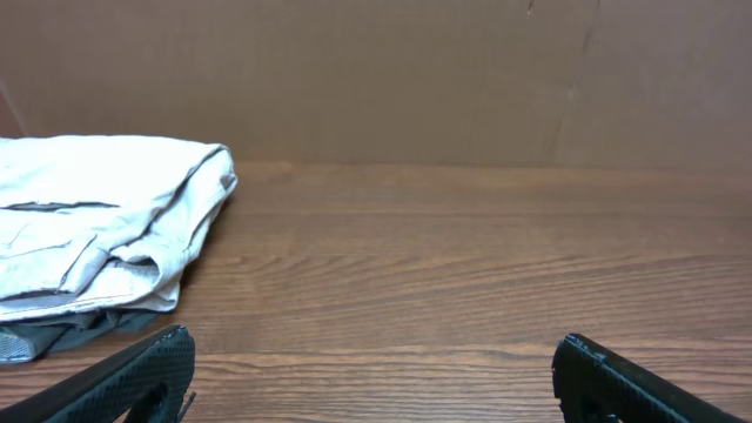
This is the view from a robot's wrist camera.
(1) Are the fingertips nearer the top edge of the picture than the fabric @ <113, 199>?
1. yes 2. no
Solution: 2. no
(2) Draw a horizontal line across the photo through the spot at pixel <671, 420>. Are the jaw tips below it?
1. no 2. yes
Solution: 1. no
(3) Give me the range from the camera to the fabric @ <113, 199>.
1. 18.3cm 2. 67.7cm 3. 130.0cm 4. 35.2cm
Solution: 4. 35.2cm
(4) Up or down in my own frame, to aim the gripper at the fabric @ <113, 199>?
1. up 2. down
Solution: 2. down
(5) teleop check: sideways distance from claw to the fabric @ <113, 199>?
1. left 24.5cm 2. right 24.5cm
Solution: 1. left 24.5cm
